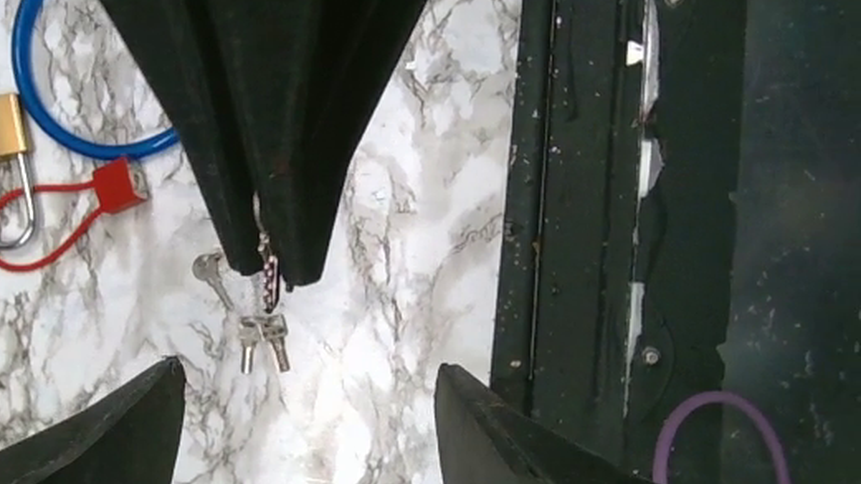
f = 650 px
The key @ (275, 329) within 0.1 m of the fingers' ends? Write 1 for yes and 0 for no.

0

